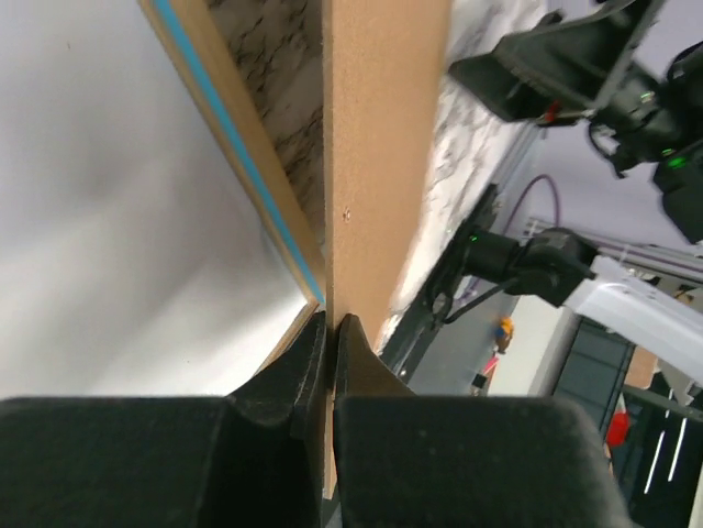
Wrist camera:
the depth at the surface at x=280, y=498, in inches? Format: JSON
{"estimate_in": 2.4}
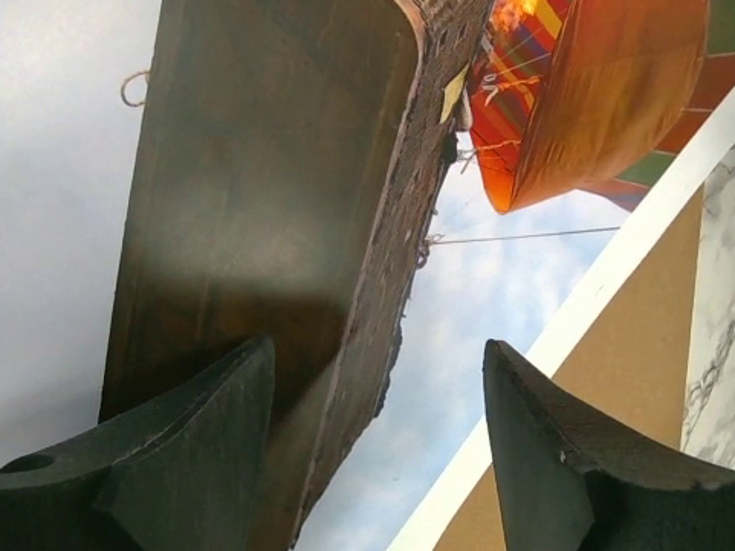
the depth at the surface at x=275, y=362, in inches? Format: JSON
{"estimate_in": 5.7}
